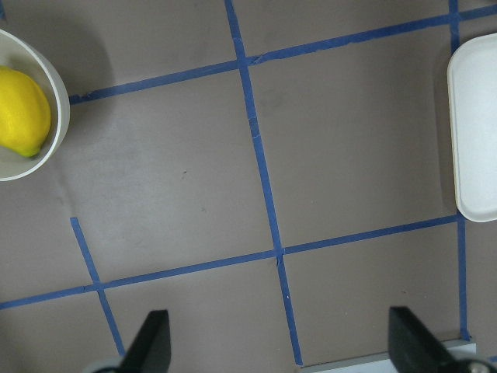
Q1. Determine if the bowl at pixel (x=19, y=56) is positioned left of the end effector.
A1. yes

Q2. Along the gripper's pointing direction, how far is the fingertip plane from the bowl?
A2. roughly 261 mm

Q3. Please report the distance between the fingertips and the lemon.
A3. roughly 347 mm

